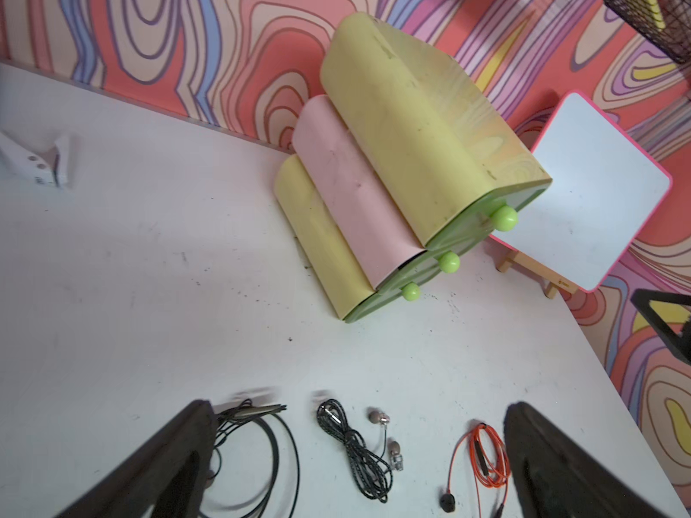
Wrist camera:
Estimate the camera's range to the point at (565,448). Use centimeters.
6.9
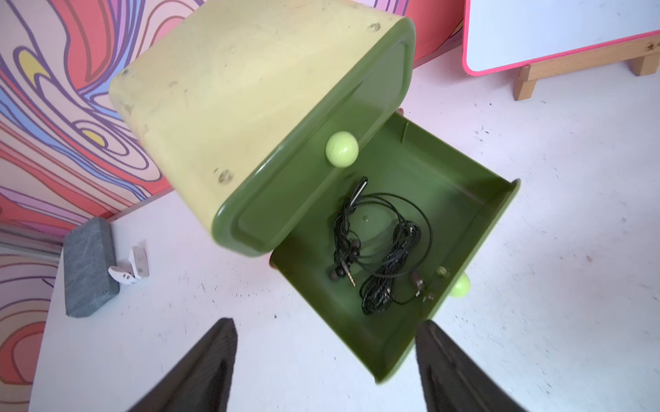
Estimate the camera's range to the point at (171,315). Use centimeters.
35.5
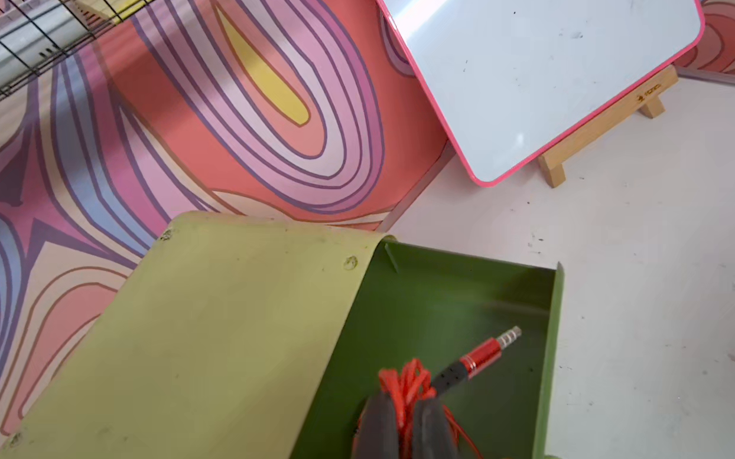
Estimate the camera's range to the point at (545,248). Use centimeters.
43.0
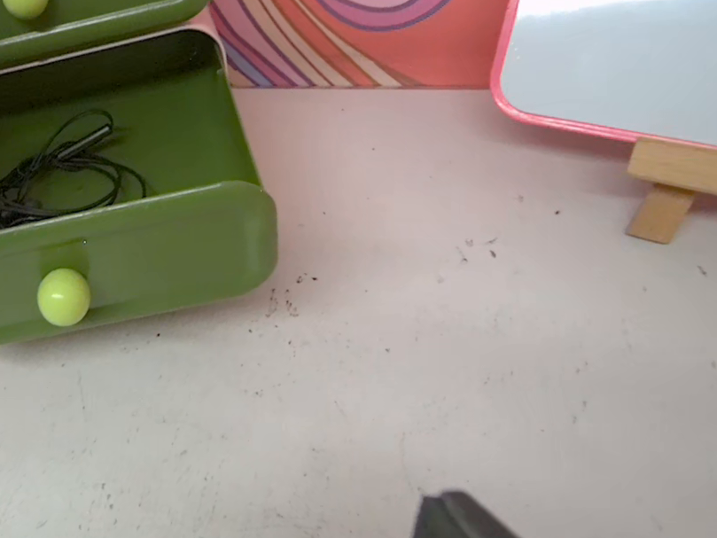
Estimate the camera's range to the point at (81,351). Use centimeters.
34.4
